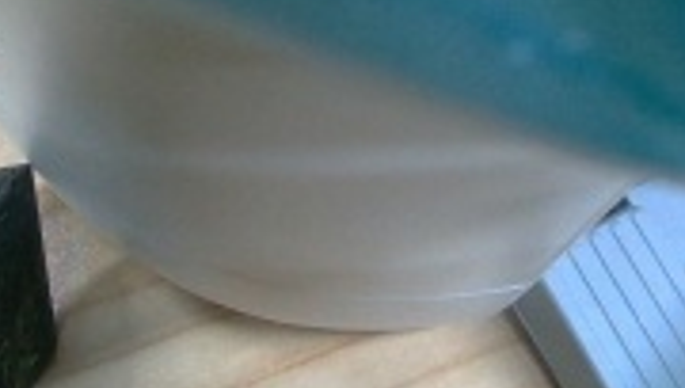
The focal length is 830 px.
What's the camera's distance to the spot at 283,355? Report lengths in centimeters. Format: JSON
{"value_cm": 10.1}
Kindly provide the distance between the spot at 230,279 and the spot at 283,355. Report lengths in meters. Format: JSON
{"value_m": 0.017}
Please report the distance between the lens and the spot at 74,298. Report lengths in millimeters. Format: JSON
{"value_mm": 102}
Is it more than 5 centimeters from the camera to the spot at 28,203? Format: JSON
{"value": true}
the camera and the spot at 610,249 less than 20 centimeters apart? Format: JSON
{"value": true}
